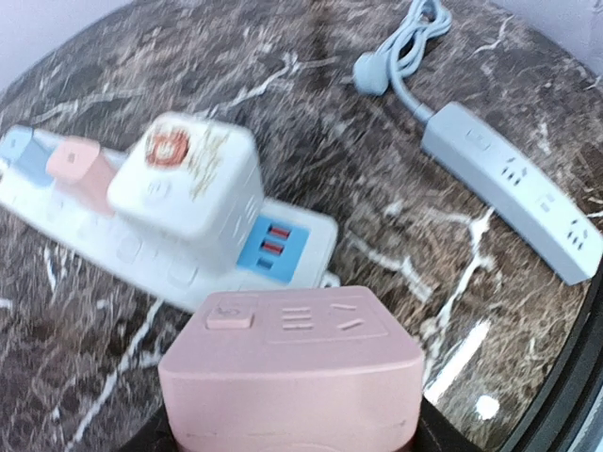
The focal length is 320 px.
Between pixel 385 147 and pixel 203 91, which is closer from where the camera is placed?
pixel 385 147

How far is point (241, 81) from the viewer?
0.281m

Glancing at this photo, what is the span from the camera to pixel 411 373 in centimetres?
5.9

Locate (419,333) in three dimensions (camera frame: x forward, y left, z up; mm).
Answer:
(183, -78, -66)

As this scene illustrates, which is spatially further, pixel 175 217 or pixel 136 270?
pixel 136 270

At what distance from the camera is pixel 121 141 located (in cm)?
25.8

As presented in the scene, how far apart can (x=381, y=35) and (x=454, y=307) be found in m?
0.294

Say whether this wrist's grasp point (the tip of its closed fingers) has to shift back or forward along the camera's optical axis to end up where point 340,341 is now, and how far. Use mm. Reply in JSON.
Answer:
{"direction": "back", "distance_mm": 21}

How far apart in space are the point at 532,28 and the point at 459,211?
414 mm

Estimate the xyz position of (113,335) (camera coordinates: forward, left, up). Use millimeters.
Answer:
(188, 122, -74)

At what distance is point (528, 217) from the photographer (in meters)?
0.187

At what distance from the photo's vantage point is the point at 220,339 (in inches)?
2.96

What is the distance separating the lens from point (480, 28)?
0.328 meters

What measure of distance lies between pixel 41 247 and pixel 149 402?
0.531 ft

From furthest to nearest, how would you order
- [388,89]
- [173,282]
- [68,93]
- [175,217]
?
[68,93], [388,89], [173,282], [175,217]

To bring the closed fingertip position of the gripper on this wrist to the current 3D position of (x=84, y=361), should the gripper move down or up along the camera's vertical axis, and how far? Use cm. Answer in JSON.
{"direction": "down", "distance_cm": 3.9}

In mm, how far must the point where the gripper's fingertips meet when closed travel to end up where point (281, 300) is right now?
33

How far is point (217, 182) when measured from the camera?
0.128m

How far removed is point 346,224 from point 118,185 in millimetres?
143

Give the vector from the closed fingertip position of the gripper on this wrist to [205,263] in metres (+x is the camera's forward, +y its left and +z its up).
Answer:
(0.058, 0.044, 0.037)

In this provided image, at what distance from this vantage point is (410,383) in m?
0.059

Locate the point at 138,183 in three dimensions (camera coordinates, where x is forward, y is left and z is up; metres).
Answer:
(0.129, 0.067, 0.019)

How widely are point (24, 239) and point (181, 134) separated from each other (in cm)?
21.5

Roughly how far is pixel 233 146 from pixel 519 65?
0.380 metres

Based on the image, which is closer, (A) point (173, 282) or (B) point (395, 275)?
(A) point (173, 282)

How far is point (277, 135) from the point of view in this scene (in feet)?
0.821

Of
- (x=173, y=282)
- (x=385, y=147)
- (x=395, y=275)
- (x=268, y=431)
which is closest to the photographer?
(x=268, y=431)
